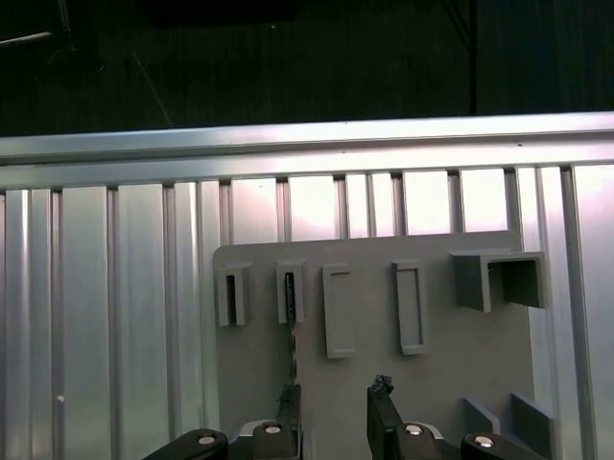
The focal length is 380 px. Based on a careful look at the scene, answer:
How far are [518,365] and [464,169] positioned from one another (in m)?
0.137

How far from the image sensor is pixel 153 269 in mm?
257

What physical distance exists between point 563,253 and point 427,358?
120mm

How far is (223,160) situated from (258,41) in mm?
947

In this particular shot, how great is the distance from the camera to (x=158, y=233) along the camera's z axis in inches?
10.18

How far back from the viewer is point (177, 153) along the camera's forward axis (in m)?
0.266

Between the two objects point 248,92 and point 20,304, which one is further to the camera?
point 248,92

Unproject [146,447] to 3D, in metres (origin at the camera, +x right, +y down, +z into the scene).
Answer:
(-0.107, 0.142, 0.252)

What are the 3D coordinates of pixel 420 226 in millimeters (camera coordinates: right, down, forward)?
(78, -6, 259)

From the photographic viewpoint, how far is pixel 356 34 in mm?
1071

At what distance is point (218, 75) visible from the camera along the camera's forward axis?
1058 mm

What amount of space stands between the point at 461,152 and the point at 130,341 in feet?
0.853

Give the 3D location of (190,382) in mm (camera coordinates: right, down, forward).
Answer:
(-77, 99, 254)

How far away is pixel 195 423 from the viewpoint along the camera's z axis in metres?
0.253

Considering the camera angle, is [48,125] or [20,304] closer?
[20,304]

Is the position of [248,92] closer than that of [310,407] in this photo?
No

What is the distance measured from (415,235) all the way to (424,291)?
0.038 metres

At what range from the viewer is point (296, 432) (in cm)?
12.2

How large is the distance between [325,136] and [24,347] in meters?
0.249

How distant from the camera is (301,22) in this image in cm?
107.1

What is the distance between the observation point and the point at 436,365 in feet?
0.818
